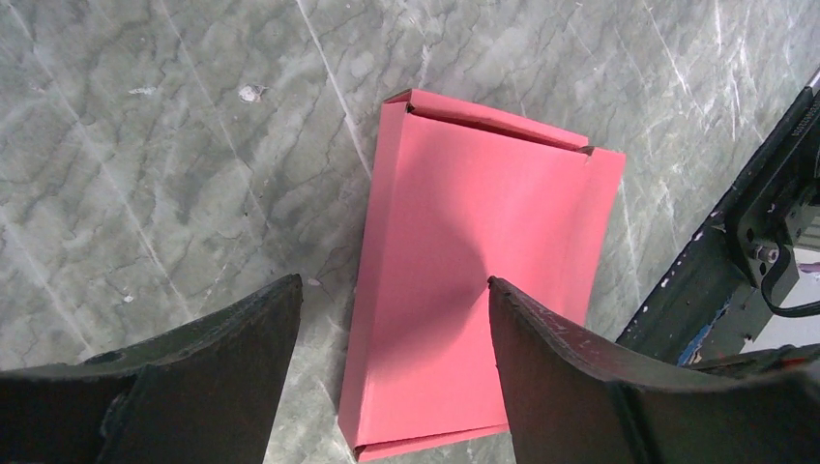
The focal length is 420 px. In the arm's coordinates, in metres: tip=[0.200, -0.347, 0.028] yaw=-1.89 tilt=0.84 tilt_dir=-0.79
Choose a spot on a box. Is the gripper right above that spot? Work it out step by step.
Box: pixel (493, 190)
Spot straight below the gripper: (391, 283)
Gap right in the picture ≈ 0.033 m
Gap up in the picture ≈ 0.033 m
Picture right, in the arm's axes = (cos(yaw), sin(yaw)) = (cos(-1.89), sin(-1.89)) = (-0.314, -0.949)
Picture up, in the arm's axes = (-sin(yaw), cos(yaw)) = (0.949, -0.314)
Move = gap right · picture right + gap up · picture up = 0.033 · (-0.314, -0.949) + 0.033 · (0.949, -0.314) = (0.021, -0.042) m
Target = tip + move = (0.200, -0.347) + (0.021, -0.042) = (0.221, -0.389) m
Distance to move = √(0.021² + (-0.042)²) = 0.047 m
Lined up (within 0.02 m)? 0.047 ≥ 0.02, so no
